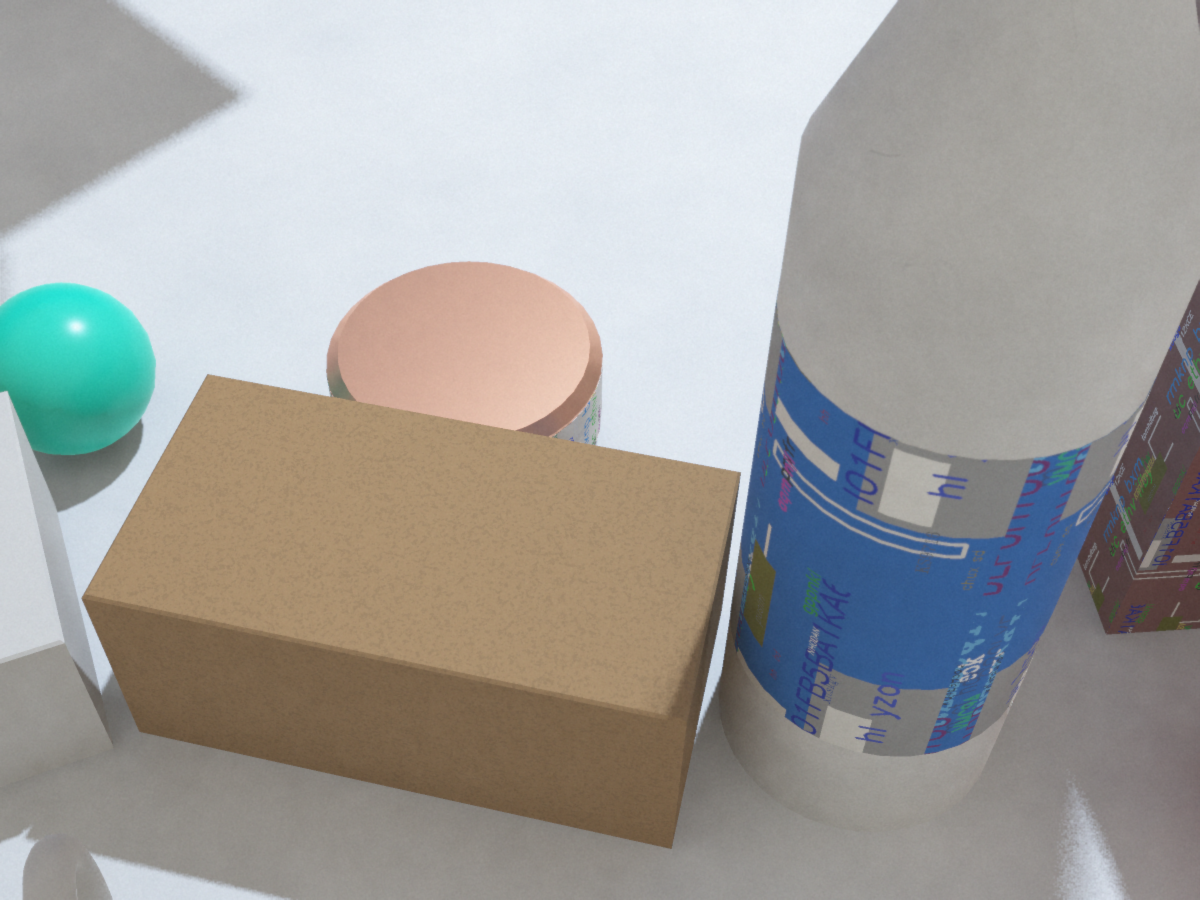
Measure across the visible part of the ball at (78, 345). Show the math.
Actual size: about 5.1 cm
Endpoints: (78, 284), (78, 453)
Size in the image = 453 - 284 = 169 px
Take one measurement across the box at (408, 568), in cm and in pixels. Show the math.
Actual size: about 9.8 cm
Endpoints: (364, 780), (441, 417)
Size in the image = sqrt((441 - 364)^2 + (780 - 417)^2) = 371 px
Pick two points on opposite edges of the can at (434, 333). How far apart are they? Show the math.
Actual size: about 8.2 cm
Endpoints: (343, 317), (602, 364)
Size in the image = sqrt((602 - 343)^2 + (364 - 317)^2) = 263 px
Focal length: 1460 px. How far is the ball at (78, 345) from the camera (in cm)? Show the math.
Depth = focal length * actual size / size in the image = 1460 * 5.1 / 169 = 44.1 cm
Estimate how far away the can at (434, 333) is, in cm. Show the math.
Depth = focal length * actual size / size in the image = 1460 * 8.2 / 263 = 45.5 cm
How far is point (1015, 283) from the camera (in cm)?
24.0
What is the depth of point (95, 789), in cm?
38.7
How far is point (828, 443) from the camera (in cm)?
28.5
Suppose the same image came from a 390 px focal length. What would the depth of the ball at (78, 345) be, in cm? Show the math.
Depth = focal length * actual size / size in the image = 390 * 5.1 / 169 = 11.8 cm
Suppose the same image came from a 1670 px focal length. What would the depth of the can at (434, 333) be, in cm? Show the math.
Depth = focal length * actual size / size in the image = 1670 * 8.2 / 263 = 52.1 cm
